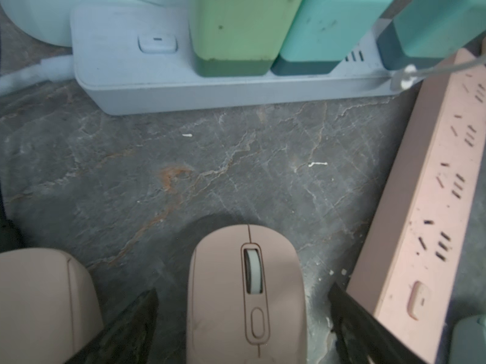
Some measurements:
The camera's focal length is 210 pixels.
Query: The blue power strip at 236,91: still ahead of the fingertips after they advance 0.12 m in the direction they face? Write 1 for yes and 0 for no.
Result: 0
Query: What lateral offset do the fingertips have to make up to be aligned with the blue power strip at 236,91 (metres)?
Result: Left 0.003 m.
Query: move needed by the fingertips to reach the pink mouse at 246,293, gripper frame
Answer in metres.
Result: Right 0.002 m / up 0.006 m / back 0.002 m.
